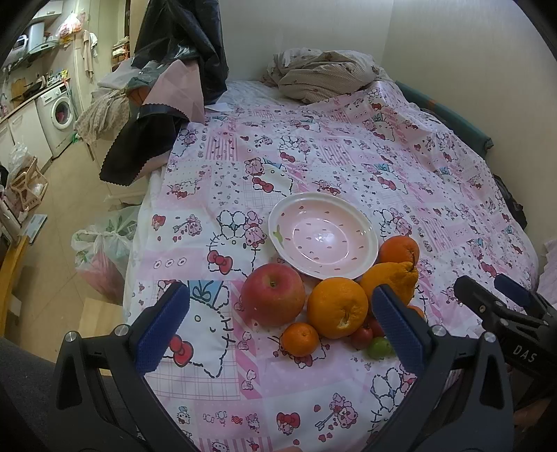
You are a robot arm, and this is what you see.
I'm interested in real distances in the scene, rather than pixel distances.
Between the spot at (317, 145) and the spot at (224, 89), how far is it?
Answer:
17.6 inches
From this vantage point, how far off is the spot at (356, 309)?
Answer:
9.1 inches
distance camera the spot at (224, 89)
Answer:
27.6 inches
